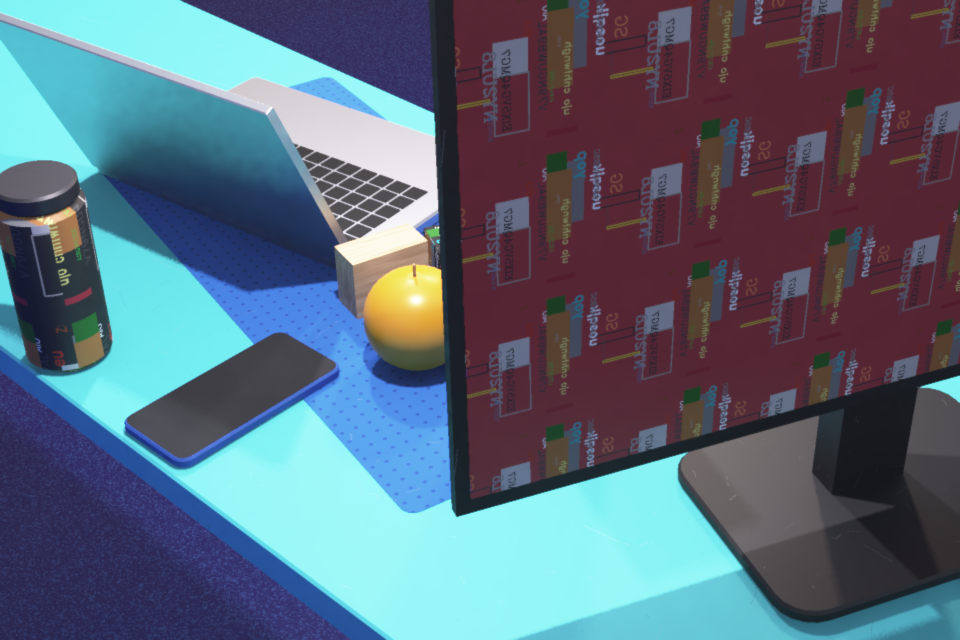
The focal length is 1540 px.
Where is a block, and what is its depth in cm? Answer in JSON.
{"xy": [375, 262], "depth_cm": 119.3}
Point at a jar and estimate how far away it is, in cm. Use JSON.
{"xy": [53, 266], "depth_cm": 110.6}
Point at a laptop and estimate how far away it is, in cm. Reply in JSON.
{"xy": [234, 145], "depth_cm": 118.1}
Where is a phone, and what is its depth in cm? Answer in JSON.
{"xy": [230, 399], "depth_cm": 111.8}
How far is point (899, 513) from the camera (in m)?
1.00
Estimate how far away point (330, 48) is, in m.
3.59
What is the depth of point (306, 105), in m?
1.49
